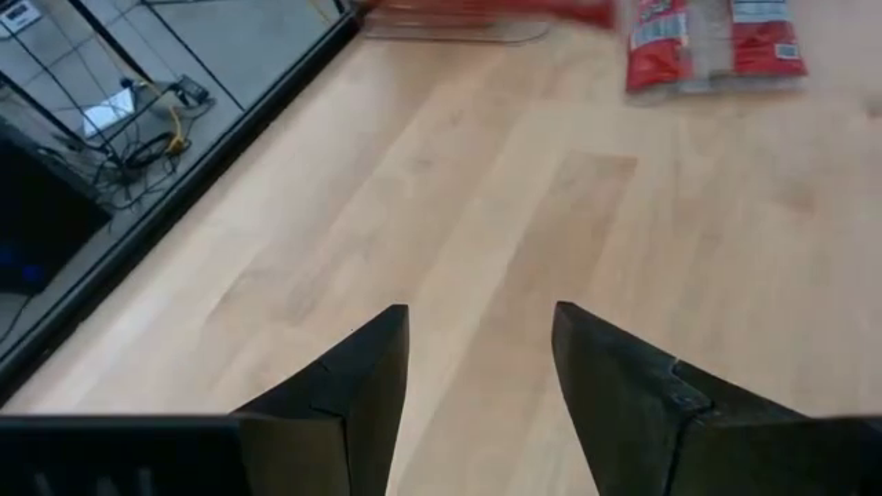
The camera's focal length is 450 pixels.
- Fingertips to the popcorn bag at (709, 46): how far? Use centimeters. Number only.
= 30.5
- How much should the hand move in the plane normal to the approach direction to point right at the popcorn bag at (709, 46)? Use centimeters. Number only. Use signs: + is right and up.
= [17.0, 8.5]
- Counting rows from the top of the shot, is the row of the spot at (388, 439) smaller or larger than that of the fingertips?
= larger
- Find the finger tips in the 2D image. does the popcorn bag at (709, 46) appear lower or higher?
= higher
